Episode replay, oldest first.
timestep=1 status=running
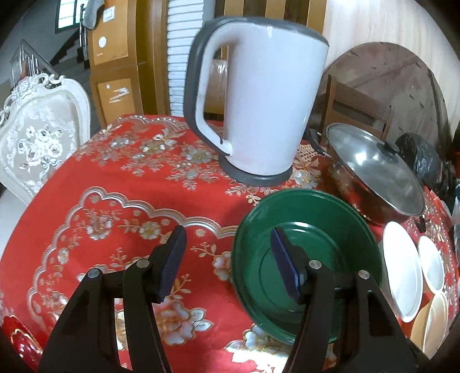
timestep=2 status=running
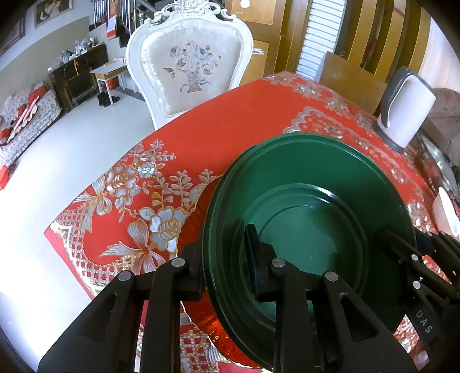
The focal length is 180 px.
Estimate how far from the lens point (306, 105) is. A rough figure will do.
37 cm
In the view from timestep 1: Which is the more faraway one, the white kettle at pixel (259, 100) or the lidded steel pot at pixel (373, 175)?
The lidded steel pot
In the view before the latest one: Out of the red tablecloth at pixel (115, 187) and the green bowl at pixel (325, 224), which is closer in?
The green bowl
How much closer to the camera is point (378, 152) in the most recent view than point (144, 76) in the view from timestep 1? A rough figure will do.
36 cm
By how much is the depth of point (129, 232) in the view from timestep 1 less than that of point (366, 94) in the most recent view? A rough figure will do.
43 cm
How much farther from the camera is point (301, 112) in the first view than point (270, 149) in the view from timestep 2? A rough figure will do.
9 cm
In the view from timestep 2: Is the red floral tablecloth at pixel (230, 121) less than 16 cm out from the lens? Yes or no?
No
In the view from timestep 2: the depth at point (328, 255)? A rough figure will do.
13 cm
